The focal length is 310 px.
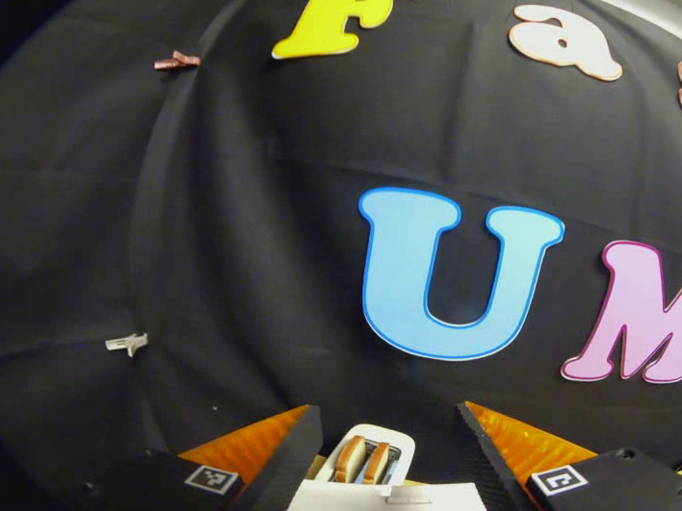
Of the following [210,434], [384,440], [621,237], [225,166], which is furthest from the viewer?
[210,434]

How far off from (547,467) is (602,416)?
582 millimetres

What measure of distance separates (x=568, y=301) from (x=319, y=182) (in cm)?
47.1

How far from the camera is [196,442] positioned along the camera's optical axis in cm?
61.3

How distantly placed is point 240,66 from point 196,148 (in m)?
0.23

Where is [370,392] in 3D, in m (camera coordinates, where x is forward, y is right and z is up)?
(0.508, 0.047, -0.282)

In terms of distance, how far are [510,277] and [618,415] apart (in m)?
0.43

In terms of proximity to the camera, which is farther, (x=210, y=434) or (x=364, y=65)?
(x=210, y=434)

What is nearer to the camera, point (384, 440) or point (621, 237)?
point (621, 237)

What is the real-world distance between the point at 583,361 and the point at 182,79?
1059 millimetres

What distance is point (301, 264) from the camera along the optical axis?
53.5cm

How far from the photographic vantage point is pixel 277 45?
1.656ft

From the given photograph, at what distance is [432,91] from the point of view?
43.1 centimetres

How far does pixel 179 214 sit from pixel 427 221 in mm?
495

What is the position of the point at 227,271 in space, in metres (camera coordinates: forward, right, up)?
(0.568, -0.221, -0.034)

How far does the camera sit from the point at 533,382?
406mm

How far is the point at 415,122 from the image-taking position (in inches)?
17.59

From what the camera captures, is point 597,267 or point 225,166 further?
point 225,166

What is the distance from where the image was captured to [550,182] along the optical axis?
0.38 m

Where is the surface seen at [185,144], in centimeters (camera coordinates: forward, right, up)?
(57.2, -34.7, 27.3)

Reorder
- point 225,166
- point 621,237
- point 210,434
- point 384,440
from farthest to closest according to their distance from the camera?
point 210,434 > point 225,166 > point 384,440 > point 621,237

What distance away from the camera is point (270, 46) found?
0.52m

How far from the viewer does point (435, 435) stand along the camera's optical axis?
46.9 cm
